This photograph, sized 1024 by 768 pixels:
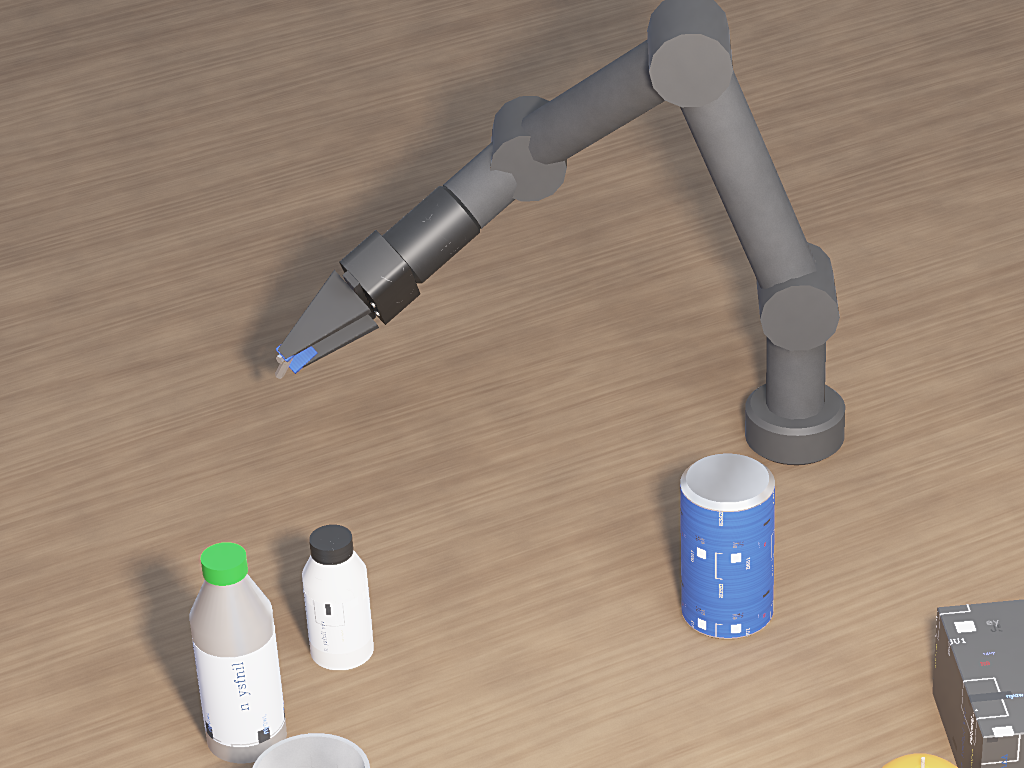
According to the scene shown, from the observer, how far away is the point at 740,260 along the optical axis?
237.6cm

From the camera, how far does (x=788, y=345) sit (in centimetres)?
206.5

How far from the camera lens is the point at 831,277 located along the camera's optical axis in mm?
2070

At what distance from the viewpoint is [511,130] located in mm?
2113

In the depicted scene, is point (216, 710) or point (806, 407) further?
point (806, 407)

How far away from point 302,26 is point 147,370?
62.6 cm

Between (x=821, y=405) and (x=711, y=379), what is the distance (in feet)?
0.437

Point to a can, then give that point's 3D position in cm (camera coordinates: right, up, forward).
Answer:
(727, 546), at (15.0, -11.3, 190.2)

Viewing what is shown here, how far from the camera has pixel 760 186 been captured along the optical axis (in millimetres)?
2001

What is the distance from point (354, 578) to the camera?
6.267 ft

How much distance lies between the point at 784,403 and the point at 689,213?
14.90 inches

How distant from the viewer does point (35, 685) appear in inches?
76.62

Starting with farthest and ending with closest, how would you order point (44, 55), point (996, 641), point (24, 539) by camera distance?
point (44, 55), point (24, 539), point (996, 641)

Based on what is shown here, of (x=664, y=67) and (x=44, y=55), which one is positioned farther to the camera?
(x=44, y=55)

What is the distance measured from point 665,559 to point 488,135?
67.0 centimetres

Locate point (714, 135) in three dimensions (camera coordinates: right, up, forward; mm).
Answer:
(146, 179, 1976)

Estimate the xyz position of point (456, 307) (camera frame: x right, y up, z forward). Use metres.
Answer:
(-0.047, 0.065, 2.333)

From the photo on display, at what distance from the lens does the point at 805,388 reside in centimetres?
209.9
